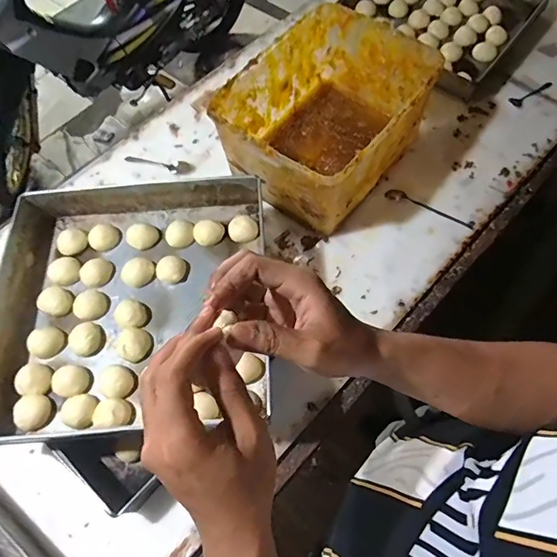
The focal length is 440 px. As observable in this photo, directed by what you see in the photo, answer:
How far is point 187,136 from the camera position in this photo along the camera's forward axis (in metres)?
1.024

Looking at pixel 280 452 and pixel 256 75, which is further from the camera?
pixel 256 75

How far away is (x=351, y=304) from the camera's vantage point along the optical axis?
80.2 cm

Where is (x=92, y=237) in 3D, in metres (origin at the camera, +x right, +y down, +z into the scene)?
(-0.326, -0.071, 0.800)

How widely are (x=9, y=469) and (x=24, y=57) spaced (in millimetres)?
1732

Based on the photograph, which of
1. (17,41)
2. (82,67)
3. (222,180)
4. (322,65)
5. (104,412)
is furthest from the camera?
(82,67)

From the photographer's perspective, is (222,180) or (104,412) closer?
(104,412)

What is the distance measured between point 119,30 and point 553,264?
2.213m

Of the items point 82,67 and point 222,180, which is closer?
point 222,180

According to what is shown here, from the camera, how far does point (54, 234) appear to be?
82.6cm

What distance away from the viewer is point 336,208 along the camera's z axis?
31.19 inches

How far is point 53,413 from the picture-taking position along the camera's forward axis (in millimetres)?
676

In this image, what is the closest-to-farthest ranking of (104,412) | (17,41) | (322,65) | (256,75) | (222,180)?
(104,412) → (222,180) → (256,75) → (322,65) → (17,41)

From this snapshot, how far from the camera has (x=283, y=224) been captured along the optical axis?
2.983ft

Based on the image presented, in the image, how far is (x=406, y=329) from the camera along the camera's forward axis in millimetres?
785

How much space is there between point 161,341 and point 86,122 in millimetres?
2060

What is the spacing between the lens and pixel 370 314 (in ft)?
2.589

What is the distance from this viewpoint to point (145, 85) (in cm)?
242.2

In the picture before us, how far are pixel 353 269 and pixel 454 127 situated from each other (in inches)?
16.89

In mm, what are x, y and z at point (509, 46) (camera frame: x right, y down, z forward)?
(545, -547, 1039)

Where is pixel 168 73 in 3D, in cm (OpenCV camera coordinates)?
(-59.9, -112.5, 251.5)

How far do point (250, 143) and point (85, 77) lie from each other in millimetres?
1759

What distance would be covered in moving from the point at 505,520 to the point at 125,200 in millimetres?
745
